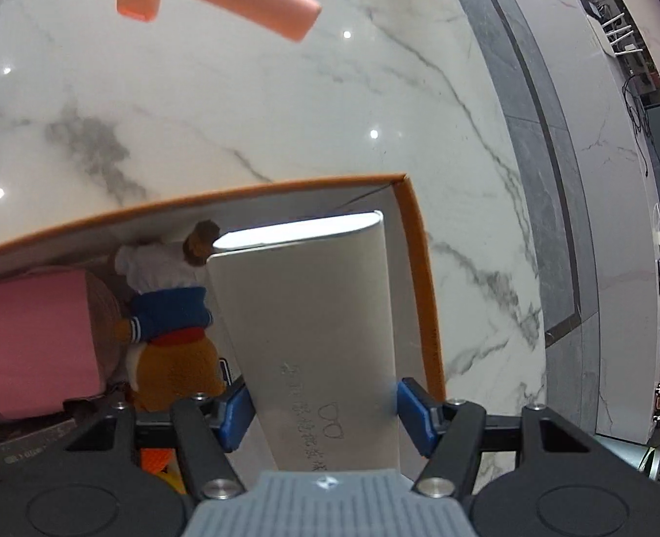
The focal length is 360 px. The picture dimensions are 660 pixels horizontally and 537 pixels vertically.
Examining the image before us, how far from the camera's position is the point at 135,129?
241 millimetres

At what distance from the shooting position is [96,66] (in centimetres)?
22.5

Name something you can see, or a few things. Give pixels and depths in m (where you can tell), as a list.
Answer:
- open orange box (413,240): 0.206 m
- silver-grey glasses case (315,319)

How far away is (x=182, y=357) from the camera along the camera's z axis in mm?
195

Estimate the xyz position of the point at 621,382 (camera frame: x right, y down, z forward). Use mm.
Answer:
(1292, 473, 1178)

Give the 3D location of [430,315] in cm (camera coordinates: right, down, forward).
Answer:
(5.8, 2.6, 20.5)

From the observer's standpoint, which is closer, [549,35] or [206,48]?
[206,48]

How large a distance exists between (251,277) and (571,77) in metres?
1.697

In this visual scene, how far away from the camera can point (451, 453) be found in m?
0.066

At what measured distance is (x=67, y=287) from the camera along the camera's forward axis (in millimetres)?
171

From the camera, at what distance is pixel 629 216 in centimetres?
108.5

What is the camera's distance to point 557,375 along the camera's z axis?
1129 mm

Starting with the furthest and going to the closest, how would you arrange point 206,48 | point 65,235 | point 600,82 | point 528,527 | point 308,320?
point 600,82
point 206,48
point 65,235
point 308,320
point 528,527

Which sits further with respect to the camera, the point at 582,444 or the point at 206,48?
the point at 206,48

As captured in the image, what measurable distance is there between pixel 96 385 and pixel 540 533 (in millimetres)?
218

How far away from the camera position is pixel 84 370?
17.1cm

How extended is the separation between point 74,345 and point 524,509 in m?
0.218

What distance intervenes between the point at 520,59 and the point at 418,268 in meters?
1.458
